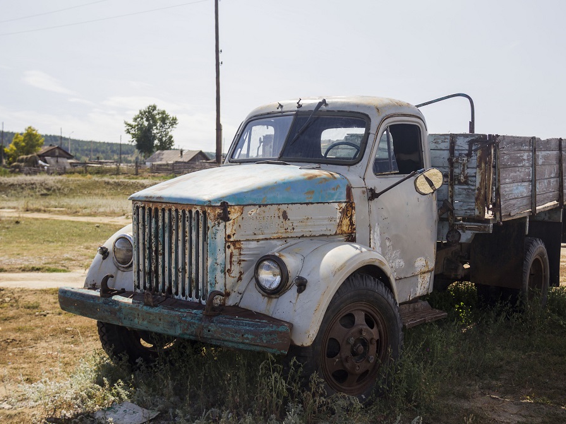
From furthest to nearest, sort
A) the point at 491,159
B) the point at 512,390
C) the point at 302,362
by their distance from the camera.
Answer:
the point at 491,159
the point at 512,390
the point at 302,362

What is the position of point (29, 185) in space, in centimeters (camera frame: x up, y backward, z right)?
(159, -3492, -1535)

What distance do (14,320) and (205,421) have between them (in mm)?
3834

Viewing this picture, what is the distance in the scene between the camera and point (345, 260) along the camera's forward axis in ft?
12.2

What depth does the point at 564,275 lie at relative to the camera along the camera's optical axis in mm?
9011

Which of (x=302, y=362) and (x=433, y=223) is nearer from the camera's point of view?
(x=302, y=362)

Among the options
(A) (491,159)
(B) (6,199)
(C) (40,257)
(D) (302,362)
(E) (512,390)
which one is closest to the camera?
(D) (302,362)

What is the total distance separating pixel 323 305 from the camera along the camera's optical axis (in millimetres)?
3497

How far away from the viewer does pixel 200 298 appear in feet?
12.4

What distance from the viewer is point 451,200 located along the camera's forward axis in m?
5.35

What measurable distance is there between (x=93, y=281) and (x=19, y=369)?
3.66 feet

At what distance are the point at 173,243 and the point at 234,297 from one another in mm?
570

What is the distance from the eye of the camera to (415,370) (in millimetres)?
4058

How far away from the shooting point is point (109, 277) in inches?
168

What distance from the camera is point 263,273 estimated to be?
3615 mm

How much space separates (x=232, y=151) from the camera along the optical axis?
5445mm

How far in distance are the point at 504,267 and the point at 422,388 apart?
264 centimetres

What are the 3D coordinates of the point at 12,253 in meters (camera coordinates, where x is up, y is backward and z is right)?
(-0.83, -11.44, -5.36)

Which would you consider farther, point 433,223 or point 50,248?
point 50,248

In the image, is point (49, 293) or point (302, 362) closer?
point (302, 362)

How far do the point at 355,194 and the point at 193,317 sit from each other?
161 centimetres

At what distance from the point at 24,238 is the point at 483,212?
12.4 metres

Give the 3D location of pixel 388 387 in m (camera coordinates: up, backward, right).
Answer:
(-1.29, -4.14, 0.78)
